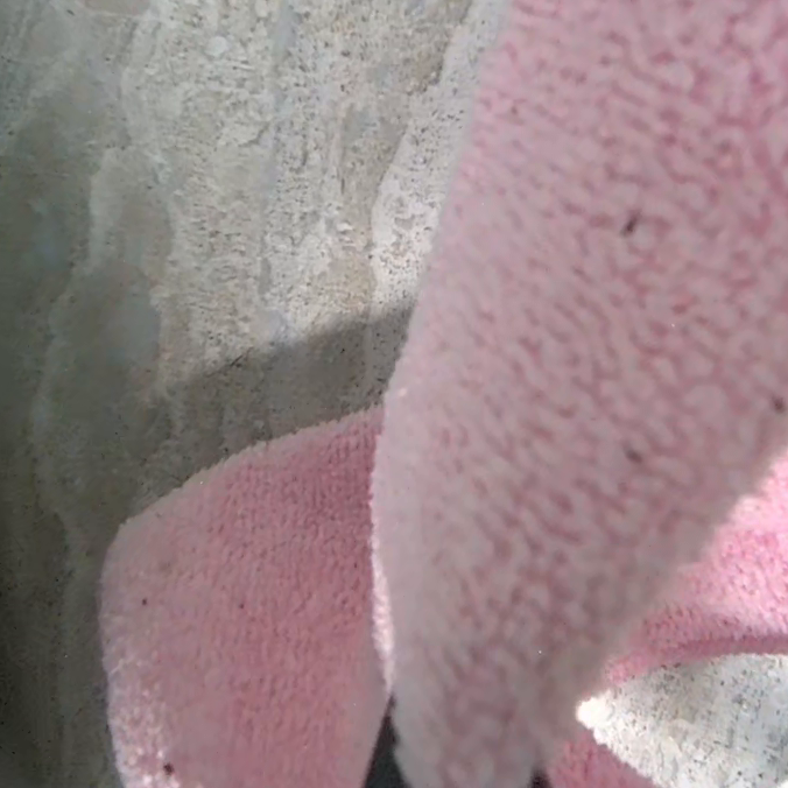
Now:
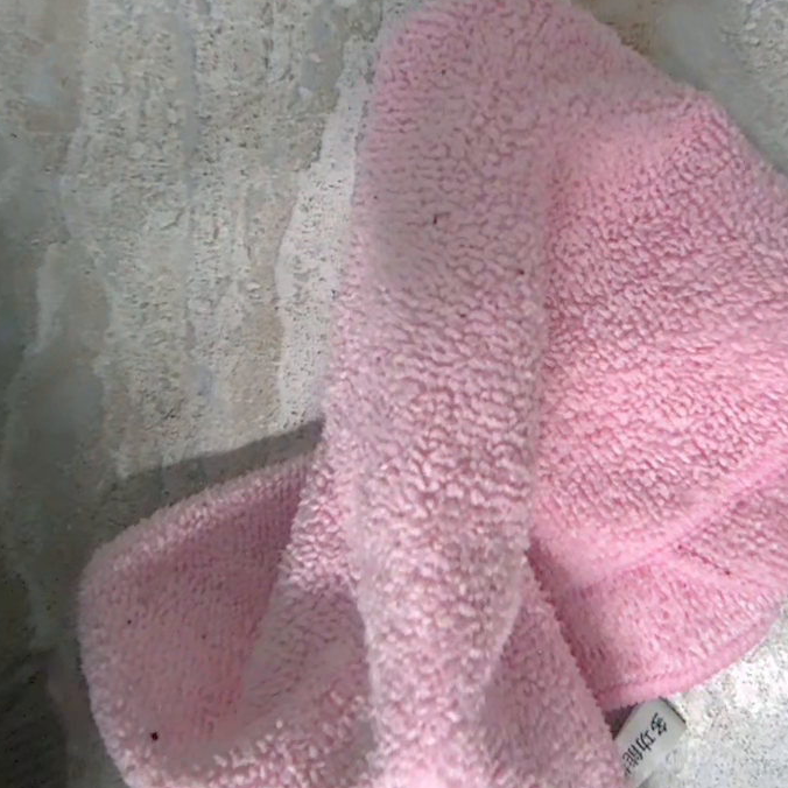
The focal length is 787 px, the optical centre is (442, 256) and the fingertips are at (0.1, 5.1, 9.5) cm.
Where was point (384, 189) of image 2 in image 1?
[549, 143]
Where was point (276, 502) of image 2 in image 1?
[333, 468]
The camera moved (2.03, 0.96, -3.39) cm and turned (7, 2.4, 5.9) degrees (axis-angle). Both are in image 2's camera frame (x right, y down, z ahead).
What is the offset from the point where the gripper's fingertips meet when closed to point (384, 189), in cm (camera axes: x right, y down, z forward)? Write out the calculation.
In image 1: (549, 143)
Lens distortion: small
With the camera's turn undone = (549, 143) rotated by (-7, -2.4, -5.9) degrees = (508, 232)
Parallax in x = 508 − 384 = 124 px
Pixels from centre = 508 − 442 = 66 px
Depth = (focal length × move right − pixels from centre × move ahead) / parallax = (787 × 2.03 − 66 × (-3.39)) / 124 = (1597.61 − (-223.74)) / 124 = 1821.35 / 124 = 14.7 cm
Right of the camera = (x − centre x) × depth / focal length = (384 − 442) × 14.7 / 787 = -1.1 cm
Down from the camera = (y − centre y) × depth / focal length = (189 − 256) × 14.7 / 787 = -1.3 cm
From the fingertips = (right, down, depth) − fingertips = (-1.1, -1.3, 14.7) − (0.1, 5.1, 9.5) = (-1.2, -6.4, 5.2) cm
Between the fingers? no
